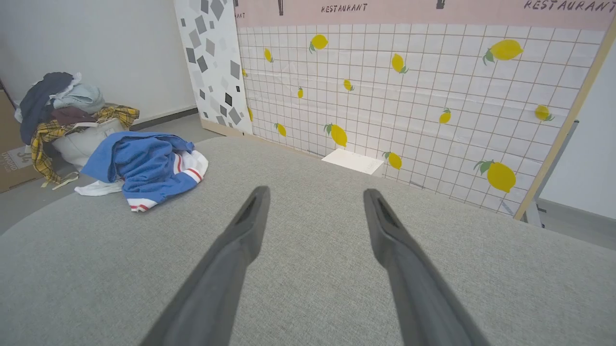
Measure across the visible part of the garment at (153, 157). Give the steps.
Physical size ≈ 13.4 cm
Edge pixels: (124, 196), (171, 134)
Apparent size = √((171 − 124)² + (196 − 134)²) = 78 px
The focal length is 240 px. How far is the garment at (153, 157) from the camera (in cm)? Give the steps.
Distance = focal length × physical size ÷ apparent size = 240 × 13.4 ÷ 78 = 41.2 cm
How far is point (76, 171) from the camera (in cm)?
124.0
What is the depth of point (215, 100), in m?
1.463
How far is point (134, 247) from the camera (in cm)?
30.6
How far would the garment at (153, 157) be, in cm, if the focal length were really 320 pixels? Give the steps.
Distance = focal length × physical size ÷ apparent size = 320 × 13.4 ÷ 78 = 55.0 cm
